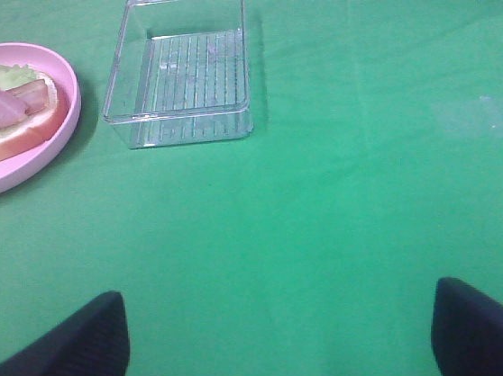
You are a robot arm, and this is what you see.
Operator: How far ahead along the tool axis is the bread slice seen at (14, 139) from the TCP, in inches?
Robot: 13.0
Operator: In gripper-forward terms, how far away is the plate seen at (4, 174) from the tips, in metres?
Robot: 0.282
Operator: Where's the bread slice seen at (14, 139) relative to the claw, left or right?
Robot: left
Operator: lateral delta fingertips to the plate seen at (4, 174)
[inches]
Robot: left 9.0
